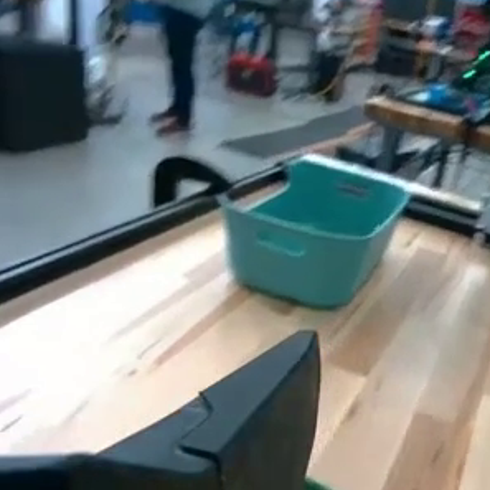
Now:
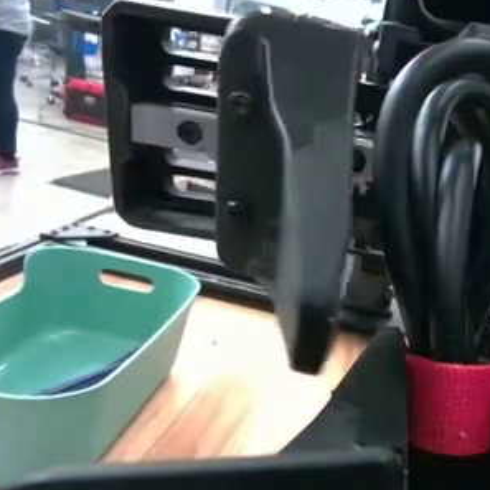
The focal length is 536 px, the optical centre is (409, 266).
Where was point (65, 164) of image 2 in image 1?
[232, 128]
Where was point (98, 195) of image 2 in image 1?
[259, 156]
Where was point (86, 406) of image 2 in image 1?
[357, 252]
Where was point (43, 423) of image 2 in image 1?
[335, 257]
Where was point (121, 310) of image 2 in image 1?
[348, 212]
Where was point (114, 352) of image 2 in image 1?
hidden
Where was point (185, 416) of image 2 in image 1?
[398, 284]
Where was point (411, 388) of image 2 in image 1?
on the gripper
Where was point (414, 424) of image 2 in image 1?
on the gripper
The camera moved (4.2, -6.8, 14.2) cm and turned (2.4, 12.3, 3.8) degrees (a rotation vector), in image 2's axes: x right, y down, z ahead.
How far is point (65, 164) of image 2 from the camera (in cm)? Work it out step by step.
Same point in image 1: (232, 128)
Lens distortion: too large to triangulate
Estimated depth ~ 362.0 cm
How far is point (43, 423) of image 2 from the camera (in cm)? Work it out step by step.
Same point in image 1: (335, 257)
Lens distortion: too large to triangulate
Estimated depth ~ 29.0 cm
